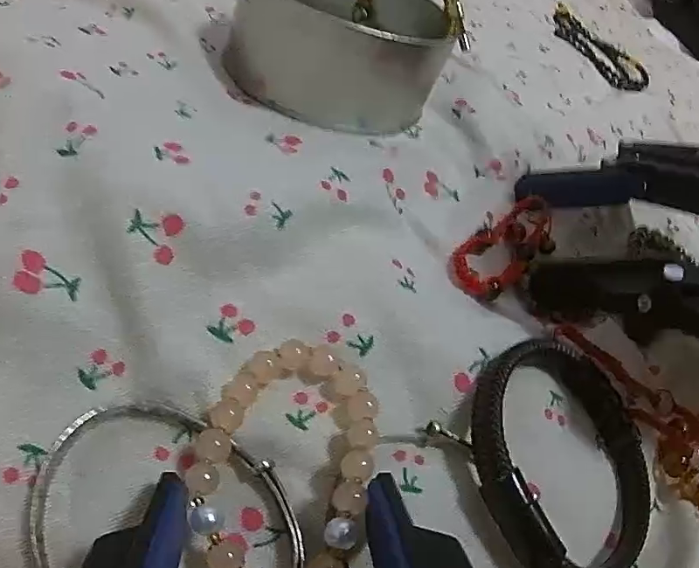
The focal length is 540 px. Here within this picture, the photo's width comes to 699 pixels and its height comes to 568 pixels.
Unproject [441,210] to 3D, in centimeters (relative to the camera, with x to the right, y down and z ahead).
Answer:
(3.5, -2.8, 20.3)

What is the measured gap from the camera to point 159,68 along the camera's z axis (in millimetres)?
200

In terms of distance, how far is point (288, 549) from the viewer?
0.11 metres

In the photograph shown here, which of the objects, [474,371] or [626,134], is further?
[626,134]

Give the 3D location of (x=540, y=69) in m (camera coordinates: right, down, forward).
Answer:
(0.136, -0.151, 0.340)

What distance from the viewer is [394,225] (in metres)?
0.18

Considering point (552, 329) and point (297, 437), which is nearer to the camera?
point (297, 437)

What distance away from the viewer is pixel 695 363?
222 millimetres

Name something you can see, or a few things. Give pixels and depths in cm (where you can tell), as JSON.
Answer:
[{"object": "tin", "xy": [336, 38], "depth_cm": 19.0}, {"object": "black leather bracelet", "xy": [564, 466]}, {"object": "small dark chain", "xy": [598, 45]}, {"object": "silver bangle", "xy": [66, 456]}, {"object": "pink bead bracelet", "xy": [294, 413]}]

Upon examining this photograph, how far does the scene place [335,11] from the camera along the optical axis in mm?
268

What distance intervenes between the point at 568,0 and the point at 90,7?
514 mm

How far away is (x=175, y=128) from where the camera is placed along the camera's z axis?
0.18 meters

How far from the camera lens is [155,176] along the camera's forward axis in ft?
0.49

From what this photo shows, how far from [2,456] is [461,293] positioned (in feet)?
0.48

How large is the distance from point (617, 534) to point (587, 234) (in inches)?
5.42

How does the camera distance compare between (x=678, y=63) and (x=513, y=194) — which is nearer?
(x=513, y=194)

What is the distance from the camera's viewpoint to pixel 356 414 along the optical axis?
5.43 inches

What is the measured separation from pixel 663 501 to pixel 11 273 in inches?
8.91
